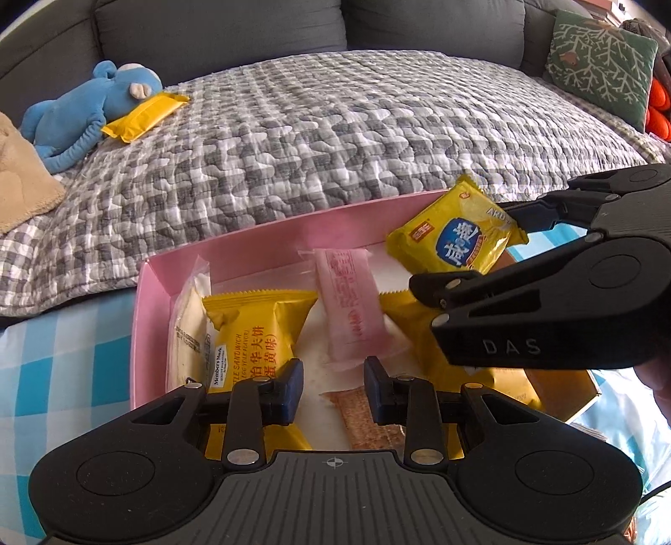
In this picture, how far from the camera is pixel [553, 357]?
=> Roughly 6.9 centimetres from the viewpoint.
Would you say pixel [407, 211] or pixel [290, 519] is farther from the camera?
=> Pixel [407, 211], I'd say.
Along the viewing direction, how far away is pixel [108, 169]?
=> Approximately 27.8 centimetres.
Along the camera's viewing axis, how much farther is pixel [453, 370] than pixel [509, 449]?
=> 9.4 centimetres behind.
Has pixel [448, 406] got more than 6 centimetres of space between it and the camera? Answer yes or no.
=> Yes.
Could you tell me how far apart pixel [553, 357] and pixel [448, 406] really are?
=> It's about 3.5 centimetres.
